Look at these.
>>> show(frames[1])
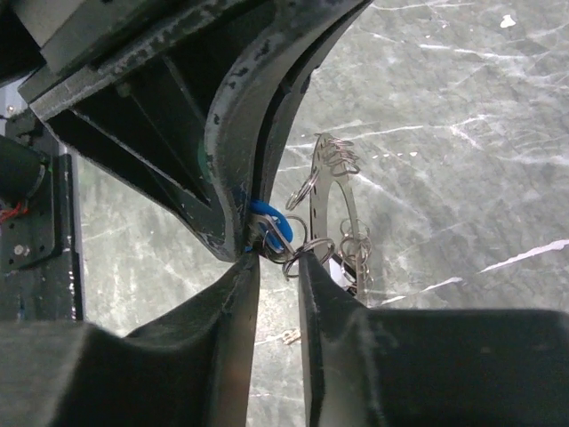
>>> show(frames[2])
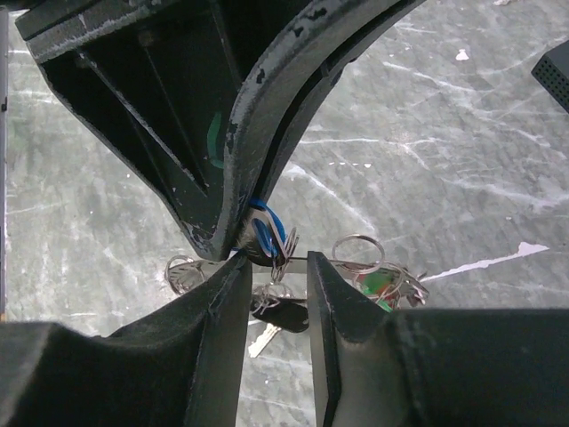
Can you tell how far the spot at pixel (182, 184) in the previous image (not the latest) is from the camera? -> The depth is 11.8 centimeters.
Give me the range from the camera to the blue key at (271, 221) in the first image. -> Its depth is about 12.8 centimeters.
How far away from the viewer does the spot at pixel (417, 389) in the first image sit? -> I'd say 3.0 centimeters.
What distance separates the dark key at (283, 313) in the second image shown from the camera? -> It's about 28.1 centimeters away.
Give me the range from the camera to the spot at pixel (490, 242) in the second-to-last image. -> Close to 26.3 centimeters.
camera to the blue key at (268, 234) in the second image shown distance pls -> The depth is 12.4 centimeters.
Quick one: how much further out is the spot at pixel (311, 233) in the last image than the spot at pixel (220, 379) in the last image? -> 21.9 centimeters.
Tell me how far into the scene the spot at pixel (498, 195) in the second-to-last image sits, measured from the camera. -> Roughly 27.0 centimeters.
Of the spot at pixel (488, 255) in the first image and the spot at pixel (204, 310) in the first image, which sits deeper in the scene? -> The spot at pixel (488, 255) in the first image is the more distant one.
